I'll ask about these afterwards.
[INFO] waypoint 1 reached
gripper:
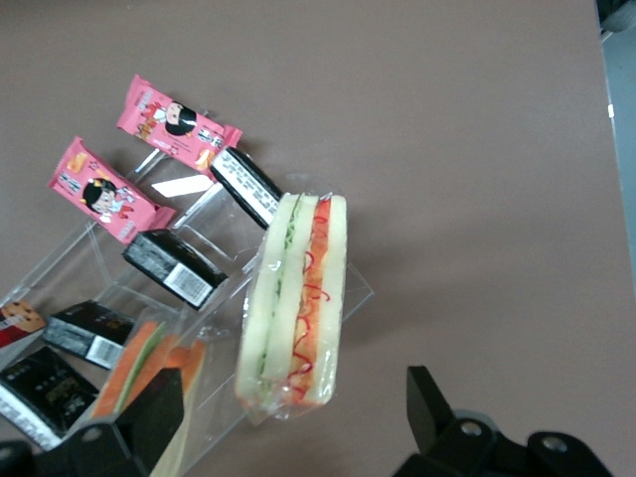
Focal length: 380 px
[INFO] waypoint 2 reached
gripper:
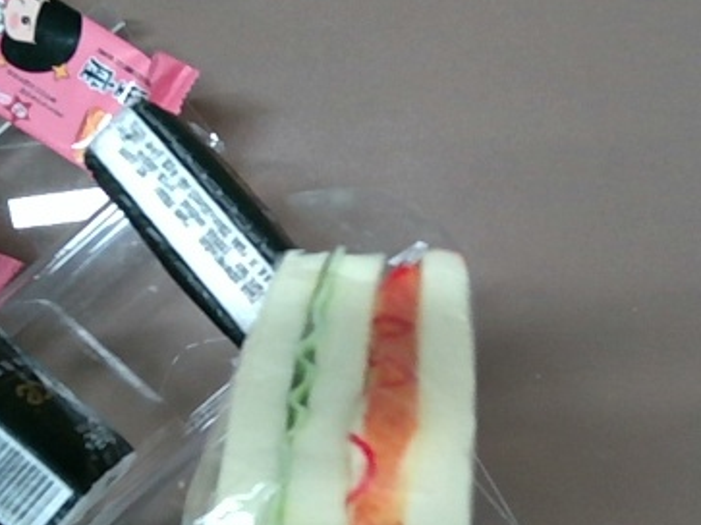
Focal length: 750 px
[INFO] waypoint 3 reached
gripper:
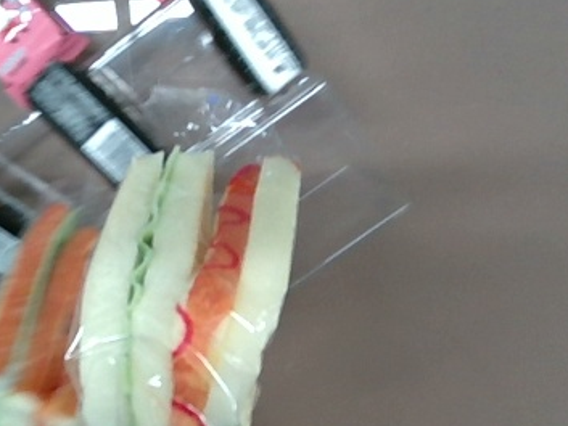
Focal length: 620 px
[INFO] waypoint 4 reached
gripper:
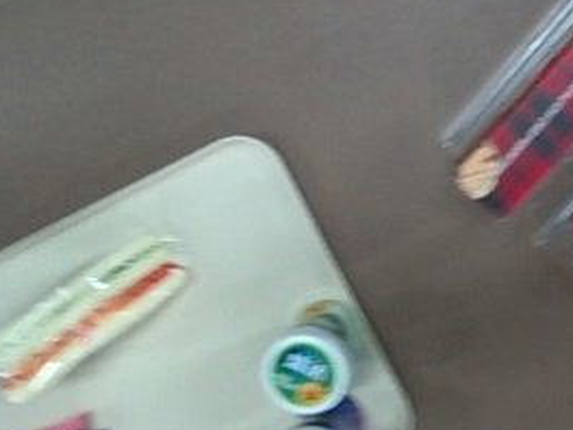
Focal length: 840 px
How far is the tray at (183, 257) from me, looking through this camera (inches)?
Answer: Around 25.5 in
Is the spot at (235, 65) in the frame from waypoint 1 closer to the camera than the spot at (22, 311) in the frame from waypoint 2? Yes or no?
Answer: No
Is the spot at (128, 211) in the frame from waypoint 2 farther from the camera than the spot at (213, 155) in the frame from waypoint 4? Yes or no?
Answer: No
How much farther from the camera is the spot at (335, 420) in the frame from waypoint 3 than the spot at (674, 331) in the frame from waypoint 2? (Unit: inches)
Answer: 5.8 in
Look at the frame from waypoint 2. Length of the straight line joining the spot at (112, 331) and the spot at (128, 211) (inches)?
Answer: Around 6.0 in
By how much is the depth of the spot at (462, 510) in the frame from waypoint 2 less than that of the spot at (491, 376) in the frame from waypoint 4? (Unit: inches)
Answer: 18.9 in
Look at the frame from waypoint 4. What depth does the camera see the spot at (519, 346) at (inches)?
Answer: Around 23.6 in
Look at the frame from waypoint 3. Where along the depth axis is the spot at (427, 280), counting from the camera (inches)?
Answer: Around 18.5 in
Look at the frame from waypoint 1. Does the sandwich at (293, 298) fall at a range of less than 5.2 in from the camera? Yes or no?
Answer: No
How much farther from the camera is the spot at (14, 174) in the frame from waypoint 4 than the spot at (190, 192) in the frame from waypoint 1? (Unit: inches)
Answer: 9.5 in
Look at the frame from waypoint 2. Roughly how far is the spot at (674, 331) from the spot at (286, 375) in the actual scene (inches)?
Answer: Around 9.7 in
